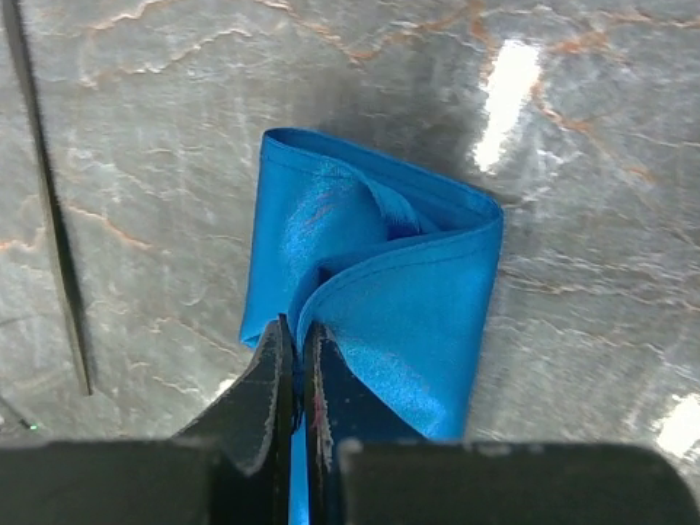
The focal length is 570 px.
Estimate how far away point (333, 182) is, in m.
0.16
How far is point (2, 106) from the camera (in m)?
0.29
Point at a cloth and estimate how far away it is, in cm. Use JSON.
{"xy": [377, 247], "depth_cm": 13.8}
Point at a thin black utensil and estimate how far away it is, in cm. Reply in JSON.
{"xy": [64, 265], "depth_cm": 29.1}
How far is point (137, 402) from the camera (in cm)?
29.1
